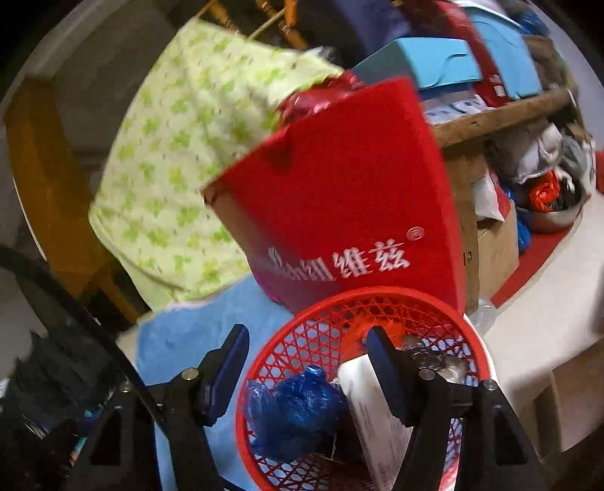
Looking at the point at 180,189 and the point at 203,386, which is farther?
the point at 180,189

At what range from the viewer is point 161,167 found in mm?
915

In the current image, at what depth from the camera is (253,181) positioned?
8.16 inches

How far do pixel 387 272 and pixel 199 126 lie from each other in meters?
1.097

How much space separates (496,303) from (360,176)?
812 mm

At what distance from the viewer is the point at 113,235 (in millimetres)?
939

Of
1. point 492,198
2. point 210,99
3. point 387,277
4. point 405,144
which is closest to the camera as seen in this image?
point 405,144

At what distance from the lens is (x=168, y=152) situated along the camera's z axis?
2.935 feet

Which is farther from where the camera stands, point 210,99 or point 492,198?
point 210,99

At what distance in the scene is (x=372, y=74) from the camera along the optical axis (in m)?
0.364

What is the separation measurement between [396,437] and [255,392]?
12.0 cm

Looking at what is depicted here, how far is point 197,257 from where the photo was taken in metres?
1.010

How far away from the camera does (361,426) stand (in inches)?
5.68

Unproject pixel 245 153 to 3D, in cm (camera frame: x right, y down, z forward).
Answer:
(-21.2, -39.7, 72.7)

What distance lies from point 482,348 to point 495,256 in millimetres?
661

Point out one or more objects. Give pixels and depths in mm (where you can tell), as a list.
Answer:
- basket (332,321): 282 mm
- metal bowl (555,219)
- blue bag (298,407): 166 mm

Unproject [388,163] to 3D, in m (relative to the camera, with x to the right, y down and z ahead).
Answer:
(0.064, -0.080, 0.160)

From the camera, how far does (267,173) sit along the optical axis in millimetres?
196
